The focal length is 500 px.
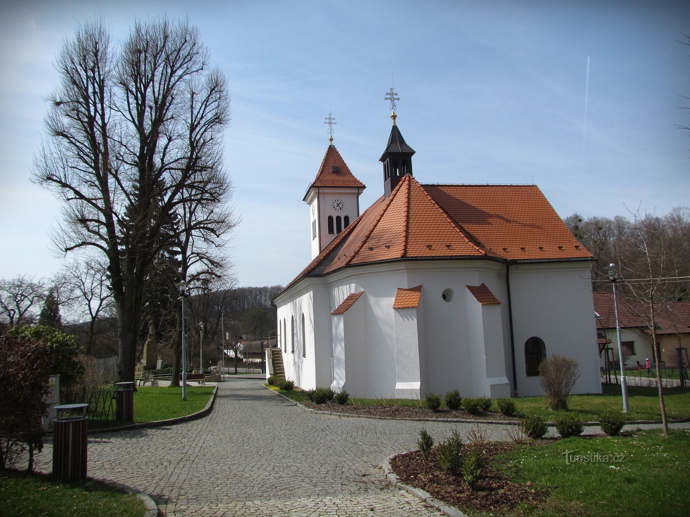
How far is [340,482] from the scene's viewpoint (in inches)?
316

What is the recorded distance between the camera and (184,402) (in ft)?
63.8

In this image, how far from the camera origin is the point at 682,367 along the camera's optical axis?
23.6 m

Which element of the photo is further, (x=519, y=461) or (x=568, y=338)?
(x=568, y=338)

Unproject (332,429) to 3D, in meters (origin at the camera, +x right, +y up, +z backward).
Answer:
(-0.34, -4.54, -13.12)

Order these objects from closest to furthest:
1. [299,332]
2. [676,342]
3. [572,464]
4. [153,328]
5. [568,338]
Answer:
[572,464] → [568,338] → [299,332] → [676,342] → [153,328]

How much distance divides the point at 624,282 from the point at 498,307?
5.87 m

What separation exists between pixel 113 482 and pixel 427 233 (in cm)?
1516

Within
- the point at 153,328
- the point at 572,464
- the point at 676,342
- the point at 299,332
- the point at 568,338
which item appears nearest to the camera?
the point at 572,464

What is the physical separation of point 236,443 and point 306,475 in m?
3.53

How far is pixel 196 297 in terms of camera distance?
44000mm

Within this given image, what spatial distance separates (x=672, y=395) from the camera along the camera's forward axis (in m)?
20.0

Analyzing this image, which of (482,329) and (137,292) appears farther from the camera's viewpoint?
(137,292)

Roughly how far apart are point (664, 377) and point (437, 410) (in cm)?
2161

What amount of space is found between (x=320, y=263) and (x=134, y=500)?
18776 mm

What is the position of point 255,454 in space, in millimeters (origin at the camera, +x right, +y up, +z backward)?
(-1853, -4036, -10211)

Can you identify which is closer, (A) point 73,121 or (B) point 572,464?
(B) point 572,464

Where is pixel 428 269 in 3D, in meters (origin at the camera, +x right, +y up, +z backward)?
(3.29, -0.44, -19.55)

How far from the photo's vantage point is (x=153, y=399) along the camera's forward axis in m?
20.4

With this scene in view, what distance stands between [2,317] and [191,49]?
29359 millimetres

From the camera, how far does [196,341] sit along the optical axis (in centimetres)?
4947

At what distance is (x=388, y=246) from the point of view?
66.6ft

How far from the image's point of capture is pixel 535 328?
72.2 feet
